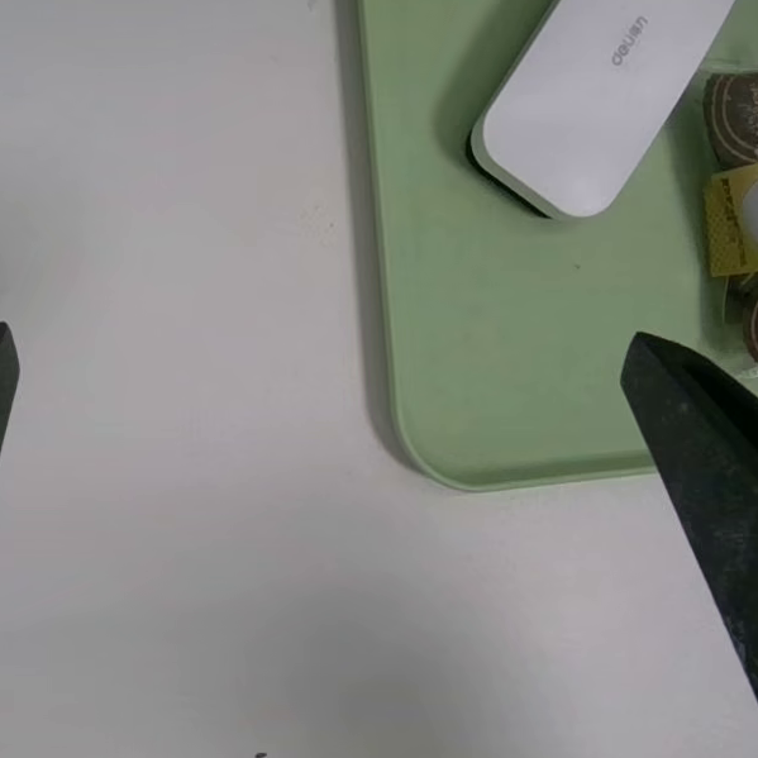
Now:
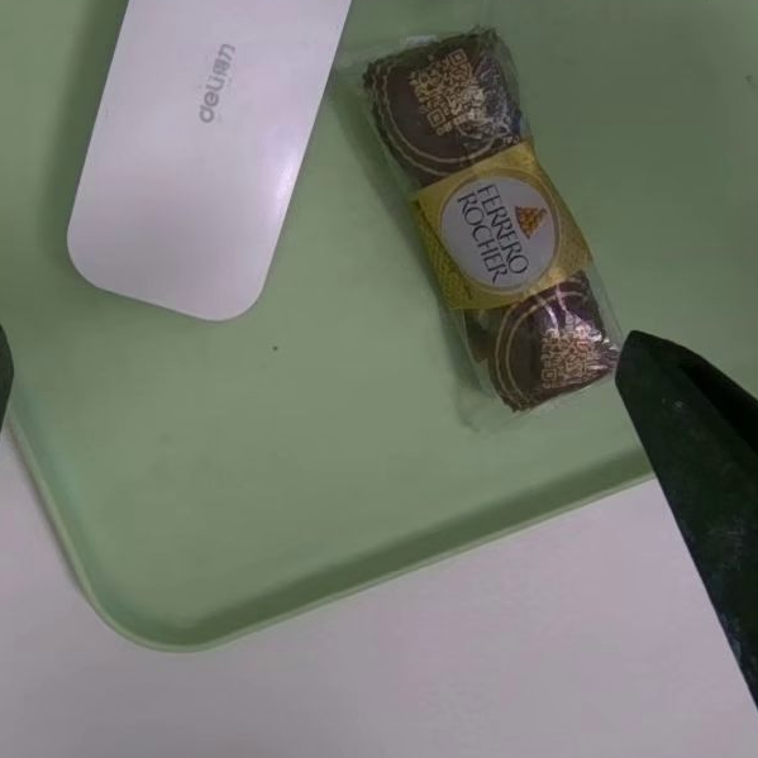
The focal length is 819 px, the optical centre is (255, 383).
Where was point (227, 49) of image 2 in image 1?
[641, 21]
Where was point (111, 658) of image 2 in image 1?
[380, 488]
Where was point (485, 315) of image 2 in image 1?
[752, 279]
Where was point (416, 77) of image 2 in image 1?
[756, 86]
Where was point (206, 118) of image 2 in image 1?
[616, 62]
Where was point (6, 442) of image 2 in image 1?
[352, 276]
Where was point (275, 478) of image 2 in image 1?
[553, 370]
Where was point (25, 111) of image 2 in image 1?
[448, 30]
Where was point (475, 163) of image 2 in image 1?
out of view
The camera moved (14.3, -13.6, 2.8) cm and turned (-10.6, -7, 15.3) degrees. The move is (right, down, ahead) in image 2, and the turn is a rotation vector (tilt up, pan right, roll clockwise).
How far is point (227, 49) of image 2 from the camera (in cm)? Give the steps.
Same point in image 1: (641, 21)
Lens distortion: small
With the camera's turn undone = (641, 21) rotated by (10.6, 7, -15.3) degrees = (673, -338)
Disparity in x = 673 - 227 = 446 px
Pixels from centre = 673 - 255 = 418 px
Depth = (focal length * move right - pixels from centre * move ahead) / disparity = (819 * 14.3 - 418 * 2.8) / 446 = (11711.7 - 1170.4) / 446 = 10541.3 / 446 = 23.6 cm
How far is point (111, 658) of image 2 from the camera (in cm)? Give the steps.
Same point in image 1: (380, 488)
Lens distortion: small
With the camera's turn undone = (380, 488) rotated by (10.6, 7, -15.3) degrees = (487, 287)
Disparity in x = 487 - 111 = 376 px
Pixels from centre = 487 - 255 = 232 px
Depth = (focal length * move right - pixels from centre * move ahead) / disparity = (819 * 14.3 - 232 * 2.8) / 376 = (11711.7 - 649.6) / 376 = 11062.1 / 376 = 29.4 cm
